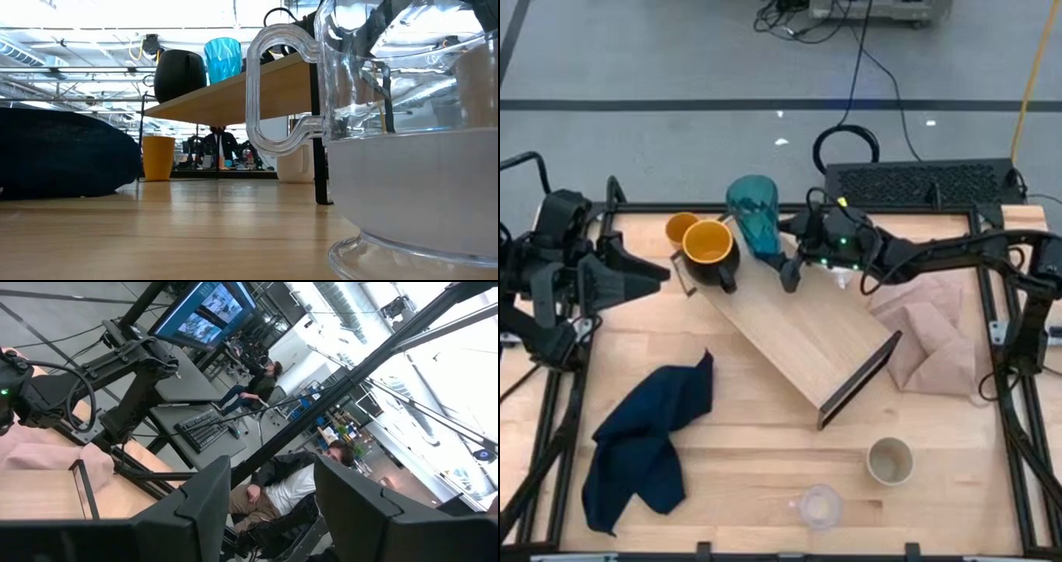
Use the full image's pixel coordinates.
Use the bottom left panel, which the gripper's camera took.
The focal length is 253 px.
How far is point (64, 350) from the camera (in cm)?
225.1
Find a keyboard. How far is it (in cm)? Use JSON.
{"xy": [204, 428], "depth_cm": 119.9}
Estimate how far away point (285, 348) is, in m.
5.128
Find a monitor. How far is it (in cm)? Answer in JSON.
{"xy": [207, 313], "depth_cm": 114.9}
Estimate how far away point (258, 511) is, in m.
1.801
